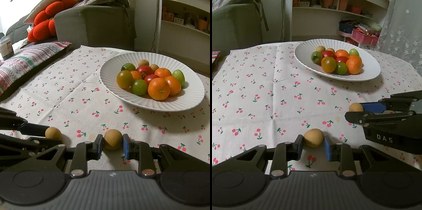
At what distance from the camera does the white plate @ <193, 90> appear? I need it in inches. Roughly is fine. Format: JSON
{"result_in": 7}
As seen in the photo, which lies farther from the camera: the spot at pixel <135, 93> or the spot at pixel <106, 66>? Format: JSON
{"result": "spot at pixel <106, 66>"}
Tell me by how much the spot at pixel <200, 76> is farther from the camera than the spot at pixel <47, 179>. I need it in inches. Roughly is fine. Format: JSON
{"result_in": 9}
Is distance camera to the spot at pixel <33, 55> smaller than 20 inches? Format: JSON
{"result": true}
